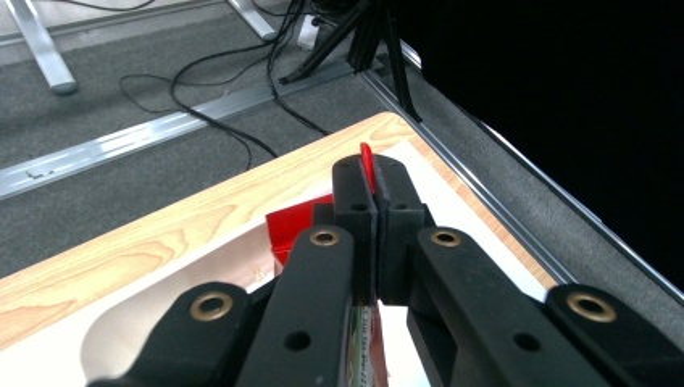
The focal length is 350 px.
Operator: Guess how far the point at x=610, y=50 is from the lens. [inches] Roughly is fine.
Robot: Its depth is about 38in.
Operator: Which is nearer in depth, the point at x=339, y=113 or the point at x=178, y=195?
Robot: The point at x=178, y=195, I think.
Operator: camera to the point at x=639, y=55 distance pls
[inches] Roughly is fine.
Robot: 36in from the camera.
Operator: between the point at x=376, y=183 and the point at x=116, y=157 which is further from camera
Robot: The more distant is the point at x=116, y=157.
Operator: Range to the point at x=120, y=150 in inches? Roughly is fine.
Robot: Approximately 41in.
